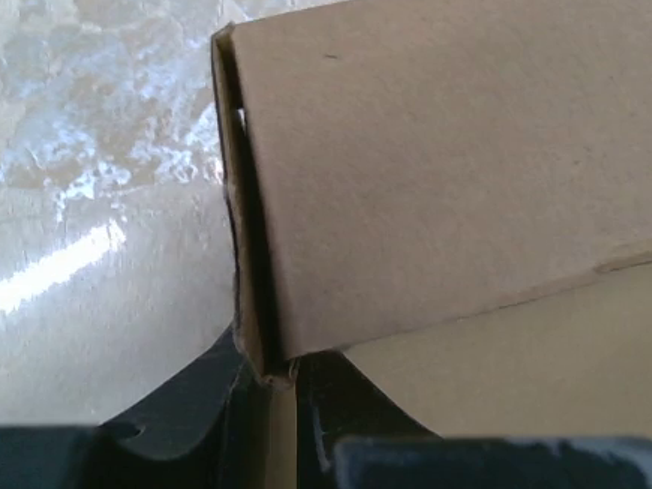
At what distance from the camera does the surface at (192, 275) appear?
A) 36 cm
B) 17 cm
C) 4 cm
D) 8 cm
B) 17 cm
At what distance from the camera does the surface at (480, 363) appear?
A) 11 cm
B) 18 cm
B) 18 cm
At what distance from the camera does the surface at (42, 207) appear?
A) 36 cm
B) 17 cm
B) 17 cm
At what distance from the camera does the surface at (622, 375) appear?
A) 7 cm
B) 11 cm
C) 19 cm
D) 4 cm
C) 19 cm
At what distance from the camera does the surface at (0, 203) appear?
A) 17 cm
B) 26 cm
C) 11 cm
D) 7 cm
A) 17 cm
